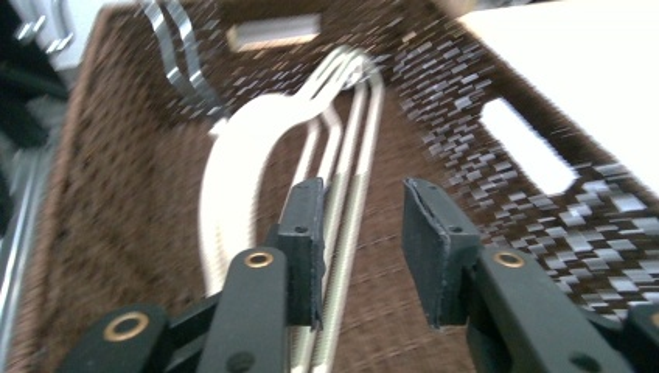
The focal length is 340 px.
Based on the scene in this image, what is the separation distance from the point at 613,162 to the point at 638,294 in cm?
6.9

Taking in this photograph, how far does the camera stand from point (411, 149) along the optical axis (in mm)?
330

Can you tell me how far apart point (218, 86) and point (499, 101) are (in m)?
0.244

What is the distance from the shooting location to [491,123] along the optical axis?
0.803ft

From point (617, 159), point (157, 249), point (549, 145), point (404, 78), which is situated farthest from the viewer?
point (404, 78)

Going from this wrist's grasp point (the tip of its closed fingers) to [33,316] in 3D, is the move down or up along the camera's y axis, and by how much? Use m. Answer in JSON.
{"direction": "down", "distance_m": 0.040}

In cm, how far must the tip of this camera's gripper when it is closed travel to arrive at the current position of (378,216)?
17.5

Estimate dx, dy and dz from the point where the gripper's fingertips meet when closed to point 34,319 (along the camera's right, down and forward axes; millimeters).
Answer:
(-118, 41, 9)

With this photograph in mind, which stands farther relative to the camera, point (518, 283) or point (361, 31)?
point (361, 31)

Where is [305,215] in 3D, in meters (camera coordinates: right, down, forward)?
(-0.006, 0.007, 0.086)

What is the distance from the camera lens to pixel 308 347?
0.719 feet

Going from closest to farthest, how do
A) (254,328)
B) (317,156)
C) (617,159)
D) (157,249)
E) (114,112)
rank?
1. (254,328)
2. (617,159)
3. (114,112)
4. (157,249)
5. (317,156)

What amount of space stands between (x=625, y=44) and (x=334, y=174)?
47.5cm

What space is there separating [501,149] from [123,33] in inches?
11.71

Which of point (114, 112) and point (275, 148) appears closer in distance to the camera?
point (114, 112)

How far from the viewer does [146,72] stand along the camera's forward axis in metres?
0.290

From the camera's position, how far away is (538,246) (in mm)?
226

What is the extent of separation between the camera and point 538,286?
0.061 m

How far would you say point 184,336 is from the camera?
0.064 metres

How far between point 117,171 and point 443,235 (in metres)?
0.216

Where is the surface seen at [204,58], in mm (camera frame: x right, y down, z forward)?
(-111, -114, 297)

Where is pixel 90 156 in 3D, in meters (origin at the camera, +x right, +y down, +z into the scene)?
(-0.133, -0.017, 0.186)

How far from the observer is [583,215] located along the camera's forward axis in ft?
0.623

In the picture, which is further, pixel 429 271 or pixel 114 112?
pixel 114 112

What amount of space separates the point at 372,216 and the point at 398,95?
0.152m

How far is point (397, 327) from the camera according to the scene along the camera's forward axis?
0.758ft

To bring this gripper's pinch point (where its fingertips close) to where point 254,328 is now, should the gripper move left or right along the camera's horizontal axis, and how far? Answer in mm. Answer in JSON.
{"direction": "left", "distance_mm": 21}
